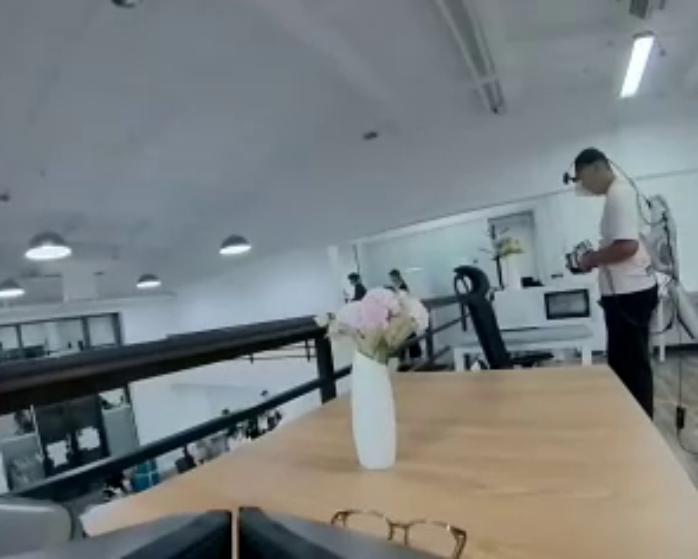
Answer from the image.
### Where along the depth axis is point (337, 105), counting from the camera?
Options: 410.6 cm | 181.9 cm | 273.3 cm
410.6 cm

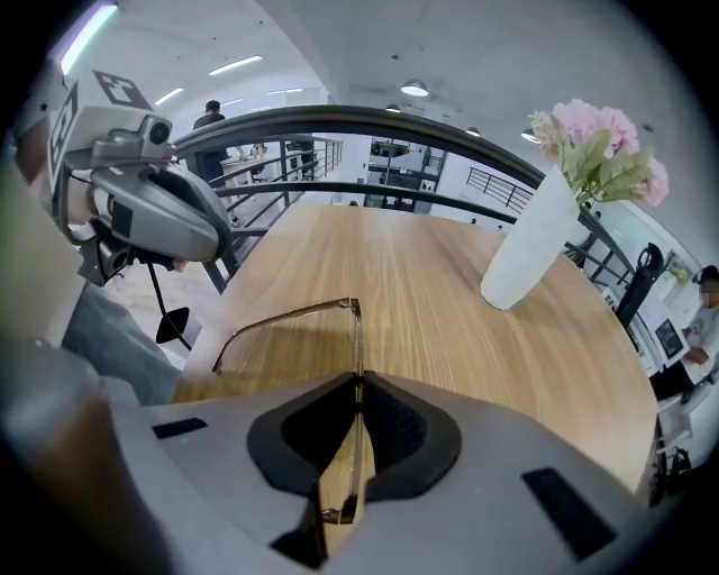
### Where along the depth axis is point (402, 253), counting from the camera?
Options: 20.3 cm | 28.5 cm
28.5 cm

